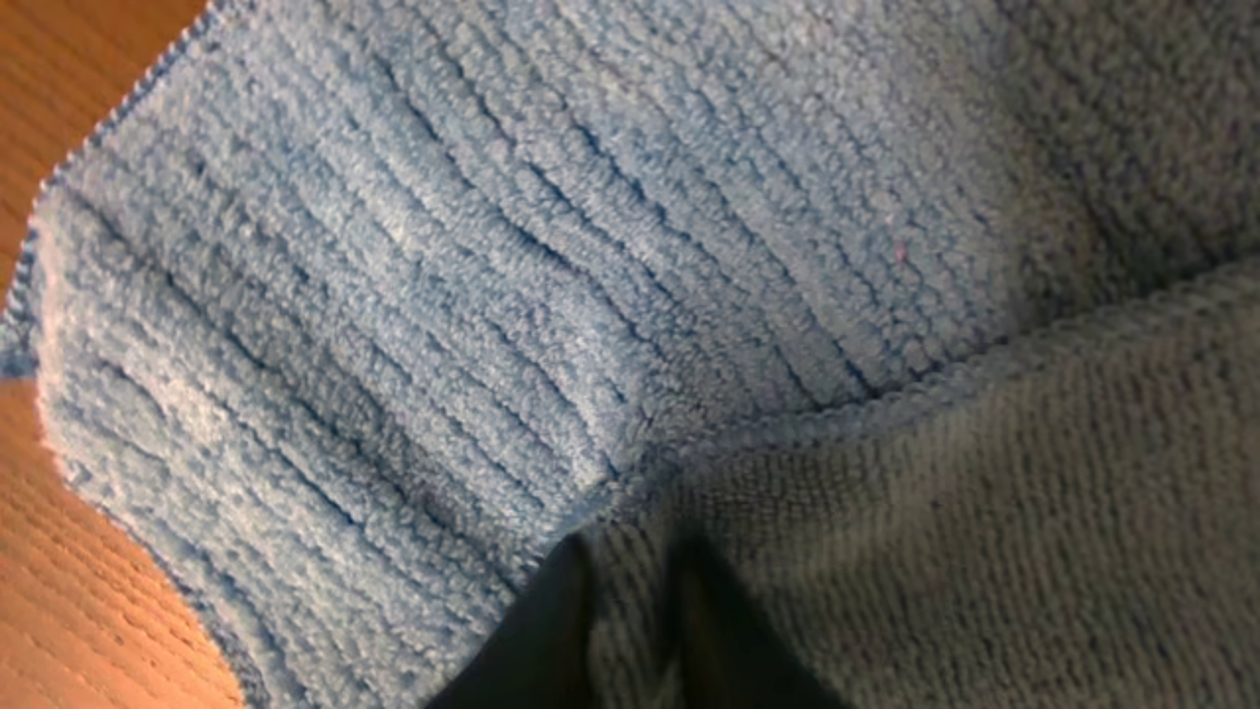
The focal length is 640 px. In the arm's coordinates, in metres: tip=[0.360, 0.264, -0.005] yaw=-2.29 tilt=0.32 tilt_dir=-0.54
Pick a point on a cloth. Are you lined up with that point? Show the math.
Cloth: at (772, 274)
Where the gripper would land: (622, 586)
Error right in the image ~ 0.021 m
Error up in the image ~ 0.046 m
Image right, in the arm's axes = (cos(yaw), sin(yaw)) = (cos(-2.29), sin(-2.29)) = (-0.659, -0.752)
Image up, in the arm's axes = (-sin(yaw), cos(yaw)) = (0.752, -0.659)
Move = error right * image right + error up * image up = 0.021 * (-0.659, -0.752) + 0.046 * (0.752, -0.659) = (0.021, -0.046) m
Target = tip + move = (0.360, 0.264) + (0.021, -0.046) = (0.381, 0.218) m
Distance to move = sqrt(0.021**2 + (-0.046)**2) = 0.051 m
Lined up (within 0.02 m)? 0.051 >= 0.02, so no
